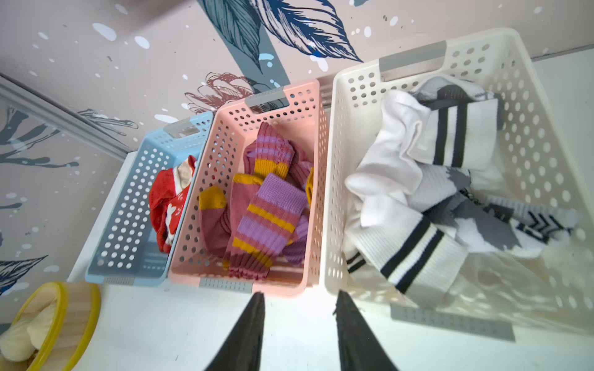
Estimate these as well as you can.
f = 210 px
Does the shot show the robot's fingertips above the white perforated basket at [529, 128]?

no

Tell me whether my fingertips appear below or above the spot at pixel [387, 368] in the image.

above

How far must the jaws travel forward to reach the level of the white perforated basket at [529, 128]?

14.2 centimeters

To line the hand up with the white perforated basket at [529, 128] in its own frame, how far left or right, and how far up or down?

right: 22.4 centimeters / up: 4.2 centimeters

